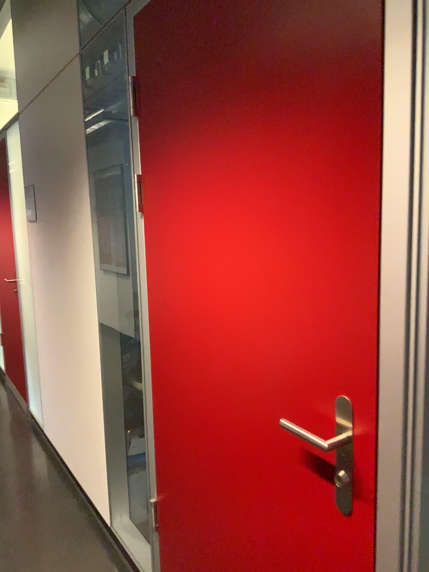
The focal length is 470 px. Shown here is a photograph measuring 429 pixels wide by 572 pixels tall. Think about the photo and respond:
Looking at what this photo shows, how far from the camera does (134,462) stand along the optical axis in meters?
1.84

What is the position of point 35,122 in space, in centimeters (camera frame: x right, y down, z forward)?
(-94, -83, 251)

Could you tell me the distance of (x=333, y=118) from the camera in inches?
33.1

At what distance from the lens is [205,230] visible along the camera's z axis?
1238 mm

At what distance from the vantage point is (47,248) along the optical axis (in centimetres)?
266

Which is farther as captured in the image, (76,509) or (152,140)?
(76,509)

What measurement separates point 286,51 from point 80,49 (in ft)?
4.35

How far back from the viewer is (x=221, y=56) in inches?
43.4

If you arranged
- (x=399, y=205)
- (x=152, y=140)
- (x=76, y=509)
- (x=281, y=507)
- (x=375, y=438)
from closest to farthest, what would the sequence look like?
1. (x=399, y=205)
2. (x=375, y=438)
3. (x=281, y=507)
4. (x=152, y=140)
5. (x=76, y=509)

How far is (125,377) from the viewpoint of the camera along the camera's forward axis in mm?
2094

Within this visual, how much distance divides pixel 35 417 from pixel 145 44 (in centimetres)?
279

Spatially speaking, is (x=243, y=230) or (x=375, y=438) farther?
(x=243, y=230)

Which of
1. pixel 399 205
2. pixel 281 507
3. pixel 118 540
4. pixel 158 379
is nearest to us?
pixel 399 205

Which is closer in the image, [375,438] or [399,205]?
[399,205]

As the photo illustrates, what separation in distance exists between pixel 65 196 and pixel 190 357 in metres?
1.42

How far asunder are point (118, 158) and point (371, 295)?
1471 mm

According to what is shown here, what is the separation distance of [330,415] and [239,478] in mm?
415

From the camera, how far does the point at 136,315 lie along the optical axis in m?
2.06

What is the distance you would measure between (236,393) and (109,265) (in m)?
1.06

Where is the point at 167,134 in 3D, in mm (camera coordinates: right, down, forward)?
(-132, -417, 1360)

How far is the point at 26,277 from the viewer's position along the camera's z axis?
345cm

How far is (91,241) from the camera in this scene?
79.7 inches

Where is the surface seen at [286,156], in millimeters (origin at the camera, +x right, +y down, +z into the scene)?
(146, -248, 955)
